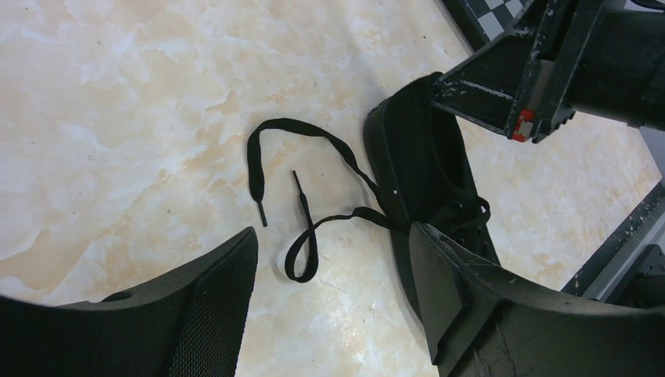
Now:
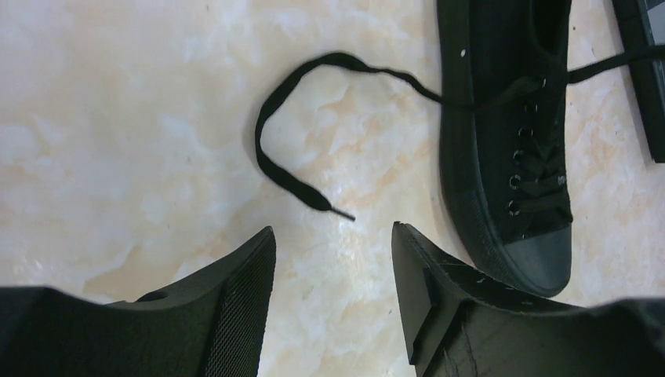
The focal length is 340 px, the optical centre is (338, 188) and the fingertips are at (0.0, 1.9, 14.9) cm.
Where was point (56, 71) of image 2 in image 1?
out of view
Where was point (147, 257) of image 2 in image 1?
[55, 239]
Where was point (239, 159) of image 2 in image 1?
[137, 154]
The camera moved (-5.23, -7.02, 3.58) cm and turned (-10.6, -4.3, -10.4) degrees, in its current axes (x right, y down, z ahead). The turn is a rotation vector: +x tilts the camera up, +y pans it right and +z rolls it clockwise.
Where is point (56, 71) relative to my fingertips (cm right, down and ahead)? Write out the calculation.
Match in image 1: out of view, so can't triangulate
Depth ≈ 15.3 cm
Right of the camera ≈ -12.8 cm
Down from the camera ≈ -5.4 cm
Offset = (right, down, depth) - fingertips = (-12.8, -5.4, 15.3) - (0.0, 1.9, 14.9) = (-12.8, -7.3, 0.4) cm
Would closing now pinch that exact spot? no
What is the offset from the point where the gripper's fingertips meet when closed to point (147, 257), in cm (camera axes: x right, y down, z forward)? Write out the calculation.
Match in image 1: (55, 239)
Lens distortion: small
Without the rotation = (55, 239) rotated by (10.6, 4.3, 10.4) degrees = (96, 128)
Shift in y = 128 - 257 = -129 px
Pixels from centre = 128 - 188 = -60 px
Depth = (focal length * move down - pixels from centre * move ahead) / shift = (340 * (-7.02) - (-60) * 3.58) / (-129) = (-2386.8 - (-214.8)) / (-129) = -2172 / (-129) = 16.8 cm
Right of the camera = (x - centre x) * depth / focal length = (147 - 338) * 16.8 / 340 = -9.4 cm
Down from the camera = (y - centre y) * depth / focal length = (257 - 188) * 16.8 / 340 = 3.4 cm
Offset = (right, down, depth) - fingertips = (-9.4, 3.4, 16.8) - (0.0, 1.9, 14.9) = (-9.4, 1.5, 1.9) cm
Would closing now pinch that exact spot? no
